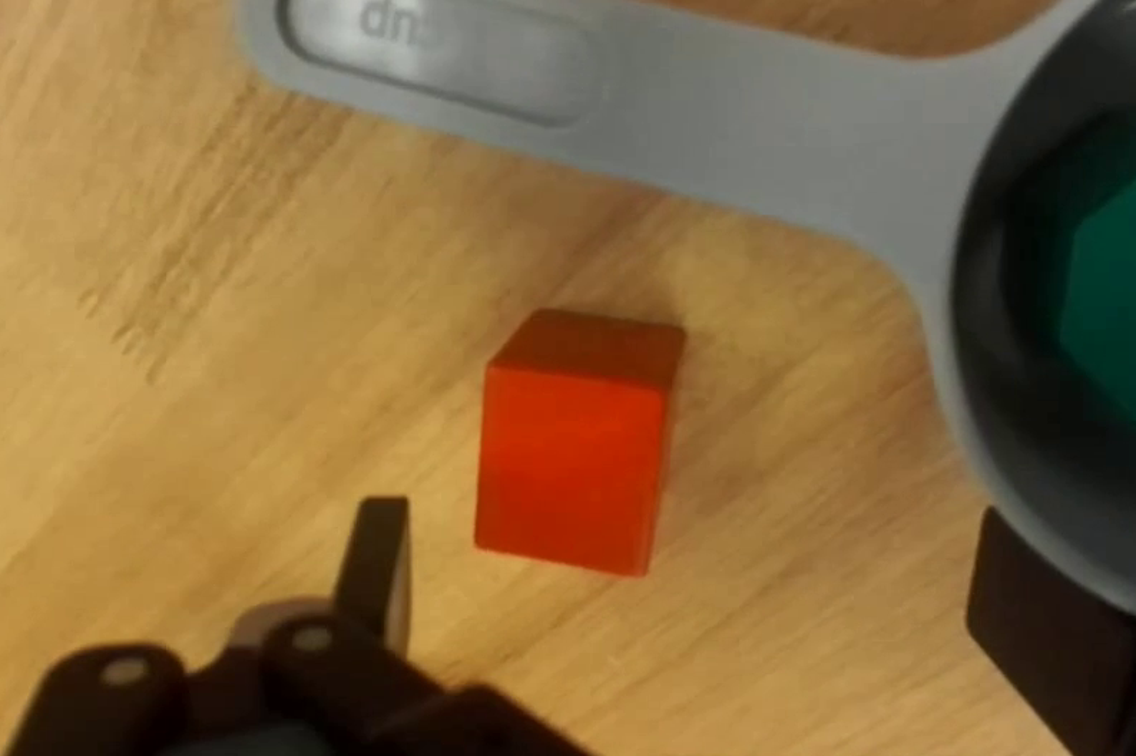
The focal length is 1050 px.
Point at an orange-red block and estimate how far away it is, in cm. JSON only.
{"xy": [585, 368], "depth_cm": 15.9}
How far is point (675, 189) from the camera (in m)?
0.121
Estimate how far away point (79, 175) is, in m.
0.202
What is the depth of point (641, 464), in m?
0.157
